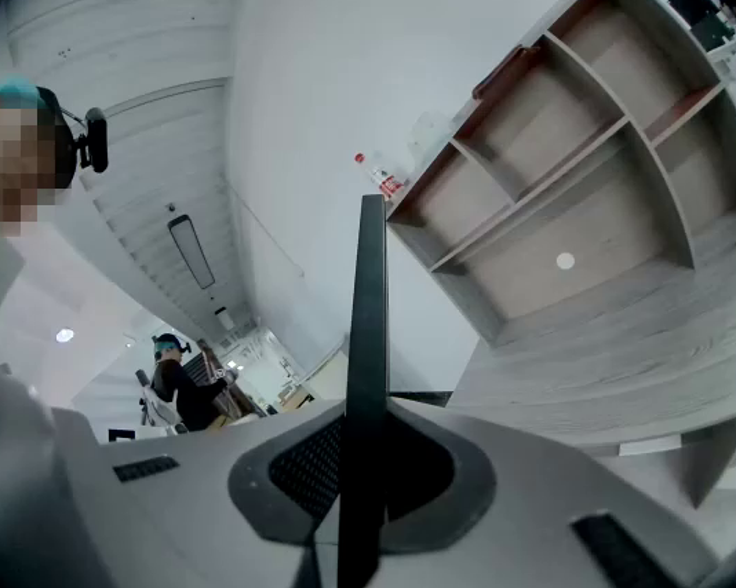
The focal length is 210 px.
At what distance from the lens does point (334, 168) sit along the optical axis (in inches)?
31.51

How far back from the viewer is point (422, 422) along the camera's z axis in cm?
7.7

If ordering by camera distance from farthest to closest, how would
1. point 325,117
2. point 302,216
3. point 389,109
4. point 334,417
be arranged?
point 302,216, point 325,117, point 389,109, point 334,417

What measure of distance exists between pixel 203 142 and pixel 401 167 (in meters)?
1.71

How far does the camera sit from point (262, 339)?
3275mm

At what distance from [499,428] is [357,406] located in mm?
62

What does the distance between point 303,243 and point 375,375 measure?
1237 millimetres

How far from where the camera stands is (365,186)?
0.75 m

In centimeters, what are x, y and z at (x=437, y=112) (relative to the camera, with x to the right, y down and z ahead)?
(17.7, -46.0, 41.7)

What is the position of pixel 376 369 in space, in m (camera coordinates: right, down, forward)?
(0.004, 0.037, 0.097)

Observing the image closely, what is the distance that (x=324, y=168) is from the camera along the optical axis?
0.83 m

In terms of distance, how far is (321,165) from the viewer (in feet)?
2.74

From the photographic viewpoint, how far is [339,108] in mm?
631

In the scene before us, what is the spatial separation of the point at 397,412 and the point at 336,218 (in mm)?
963

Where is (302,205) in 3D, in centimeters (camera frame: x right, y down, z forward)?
(-35.5, -48.3, 106.0)

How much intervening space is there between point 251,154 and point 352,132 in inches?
37.23

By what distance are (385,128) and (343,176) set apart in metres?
0.27

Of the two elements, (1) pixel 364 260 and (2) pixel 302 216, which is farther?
(2) pixel 302 216

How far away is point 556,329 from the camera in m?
0.37

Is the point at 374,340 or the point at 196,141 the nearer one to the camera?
the point at 374,340

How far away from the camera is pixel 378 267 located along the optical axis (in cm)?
11.6

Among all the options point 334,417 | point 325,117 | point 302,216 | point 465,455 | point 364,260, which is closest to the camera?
point 465,455

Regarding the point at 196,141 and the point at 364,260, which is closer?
the point at 364,260
